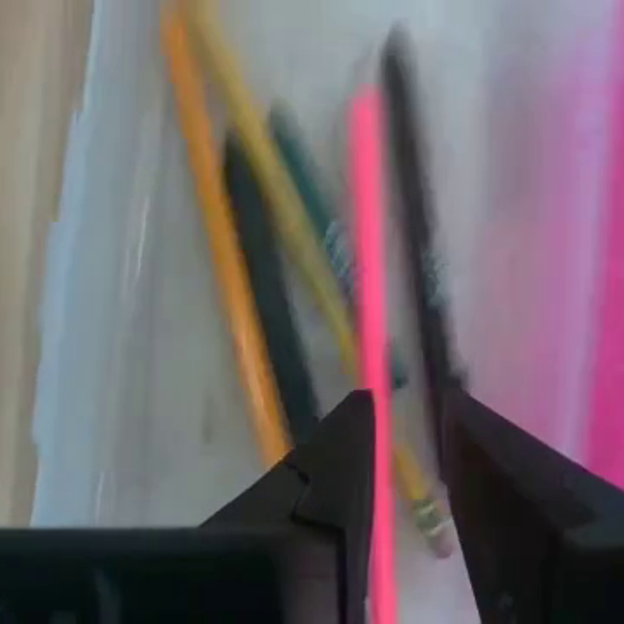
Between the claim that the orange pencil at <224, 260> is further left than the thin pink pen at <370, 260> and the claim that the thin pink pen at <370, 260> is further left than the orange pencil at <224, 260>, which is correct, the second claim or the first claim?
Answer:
the first claim
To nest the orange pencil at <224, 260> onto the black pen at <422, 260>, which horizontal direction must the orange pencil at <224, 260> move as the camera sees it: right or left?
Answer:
right
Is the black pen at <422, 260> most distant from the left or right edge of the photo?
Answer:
left
